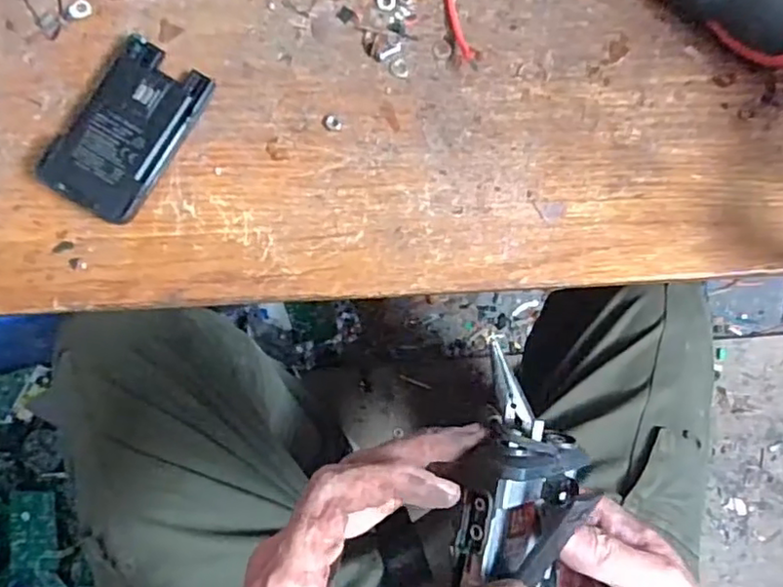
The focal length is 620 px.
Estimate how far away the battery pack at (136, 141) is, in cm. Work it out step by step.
Opposite edges: (163, 51), (65, 199)
Actual size ≈ 9.2 cm
Size in the image = √((163 − 65)² + (199 − 51)²) = 178 px
Depth = focal length × actual size / size in the image = 620 × 9.2 / 178 = 32.0 cm
